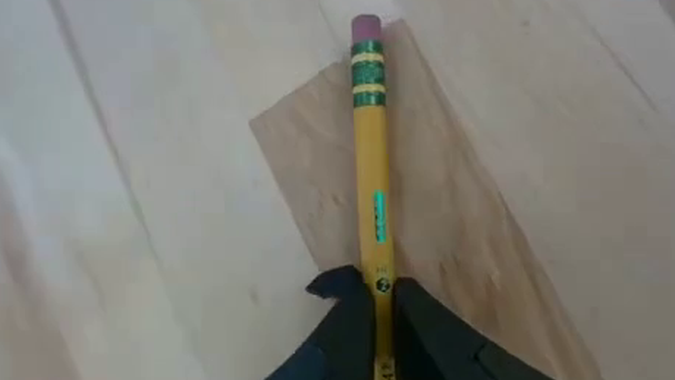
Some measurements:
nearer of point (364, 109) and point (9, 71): point (364, 109)
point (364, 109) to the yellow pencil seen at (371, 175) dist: 1.2 cm
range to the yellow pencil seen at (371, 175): 8.5 cm
